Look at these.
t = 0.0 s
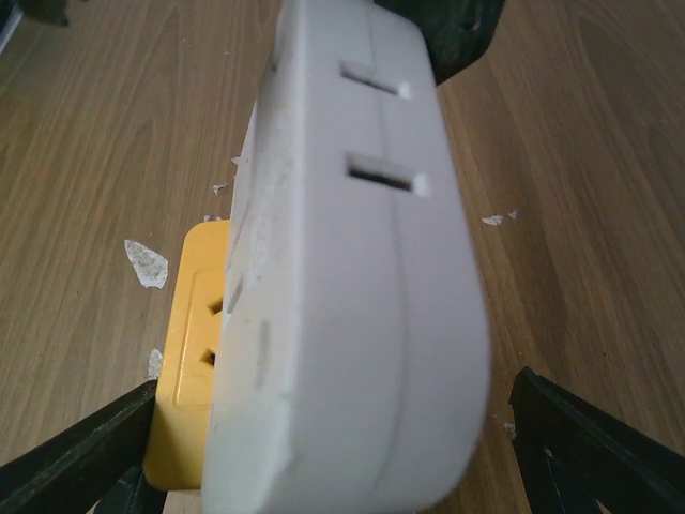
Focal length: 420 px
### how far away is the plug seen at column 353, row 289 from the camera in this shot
4.5 centimeters

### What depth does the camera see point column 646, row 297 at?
16.8 centimeters

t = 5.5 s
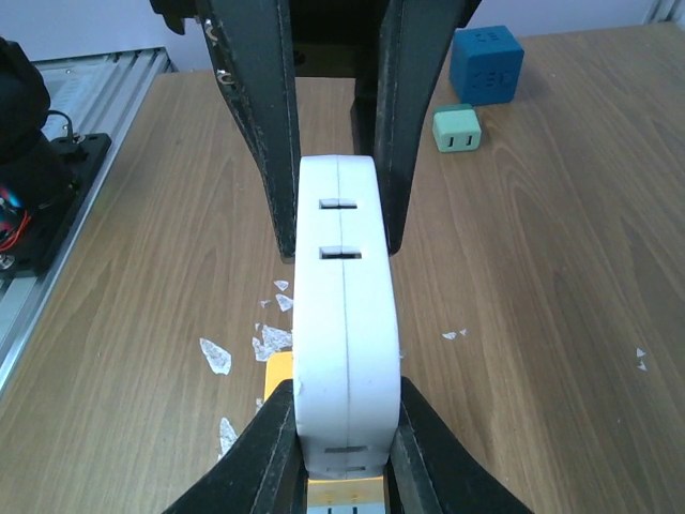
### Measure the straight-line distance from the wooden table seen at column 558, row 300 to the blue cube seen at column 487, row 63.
26.2 centimeters

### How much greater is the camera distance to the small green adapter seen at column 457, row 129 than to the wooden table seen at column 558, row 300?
9.7 centimeters

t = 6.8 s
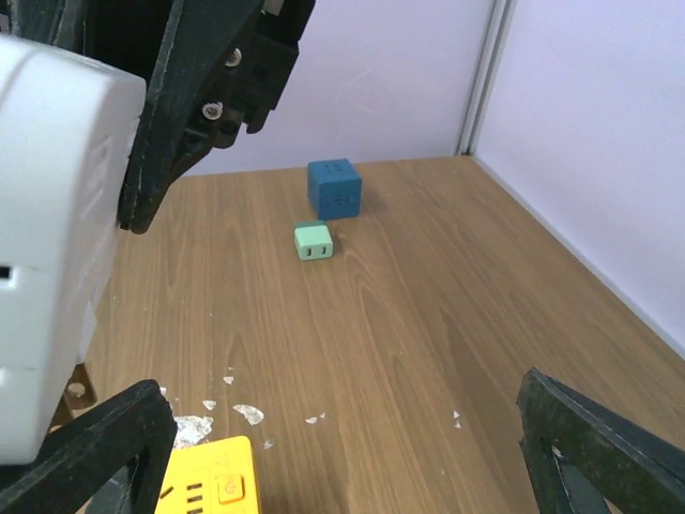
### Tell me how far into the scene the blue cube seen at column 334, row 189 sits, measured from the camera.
54.3 centimeters

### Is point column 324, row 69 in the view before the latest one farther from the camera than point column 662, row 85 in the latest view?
no

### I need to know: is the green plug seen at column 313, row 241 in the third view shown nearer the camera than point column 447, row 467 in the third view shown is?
no

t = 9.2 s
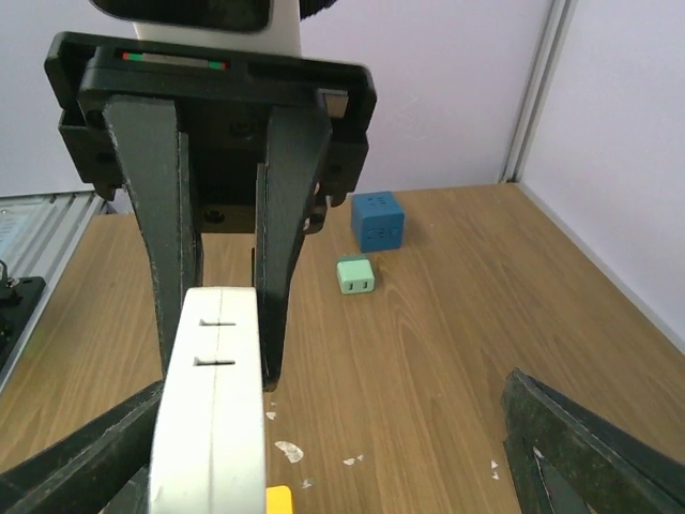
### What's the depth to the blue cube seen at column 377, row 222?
55.2 centimeters

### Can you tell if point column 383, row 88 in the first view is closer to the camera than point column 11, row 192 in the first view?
yes

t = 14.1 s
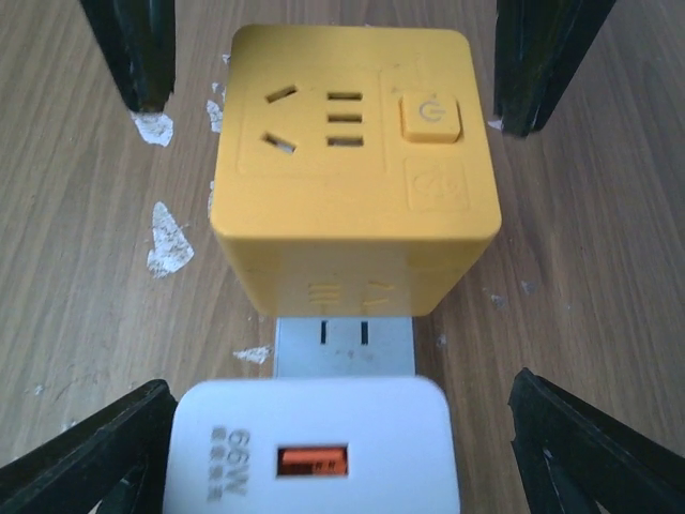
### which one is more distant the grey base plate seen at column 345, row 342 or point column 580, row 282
point column 580, row 282

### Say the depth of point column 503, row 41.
10.5 centimeters

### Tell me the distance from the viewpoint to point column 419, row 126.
8.9 centimeters

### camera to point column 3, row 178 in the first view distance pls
24.5 centimeters

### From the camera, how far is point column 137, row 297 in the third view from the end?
44.0 centimeters

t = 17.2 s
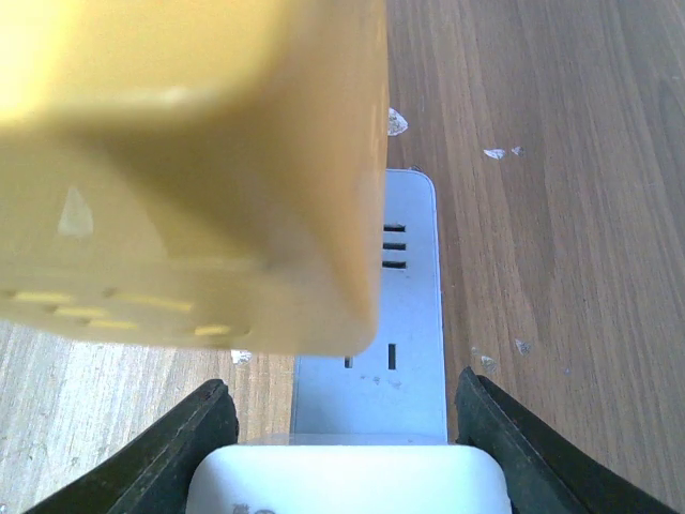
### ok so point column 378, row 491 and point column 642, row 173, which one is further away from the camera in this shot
point column 642, row 173

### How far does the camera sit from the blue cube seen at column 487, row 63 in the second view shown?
42.7 centimeters

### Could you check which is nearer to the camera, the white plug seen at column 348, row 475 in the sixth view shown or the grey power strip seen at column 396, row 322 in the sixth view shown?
the white plug

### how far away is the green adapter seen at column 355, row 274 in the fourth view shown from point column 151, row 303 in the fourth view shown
24.6 centimeters

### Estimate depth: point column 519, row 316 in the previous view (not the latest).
16.6 centimeters

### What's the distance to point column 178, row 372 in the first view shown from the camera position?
8.3 centimeters

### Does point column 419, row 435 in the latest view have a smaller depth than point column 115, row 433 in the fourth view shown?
no

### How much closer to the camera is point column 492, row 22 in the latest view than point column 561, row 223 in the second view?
13.6 centimeters

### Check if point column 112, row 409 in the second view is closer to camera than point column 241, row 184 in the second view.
yes

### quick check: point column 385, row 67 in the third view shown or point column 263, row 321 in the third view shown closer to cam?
point column 263, row 321 in the third view shown

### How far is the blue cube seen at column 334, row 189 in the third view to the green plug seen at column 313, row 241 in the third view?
8.9 centimeters

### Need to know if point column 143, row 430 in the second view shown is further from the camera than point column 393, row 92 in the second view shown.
yes

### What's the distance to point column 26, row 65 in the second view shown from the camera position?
33.8 centimeters

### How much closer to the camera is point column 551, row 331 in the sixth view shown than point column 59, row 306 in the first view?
4.0 centimeters

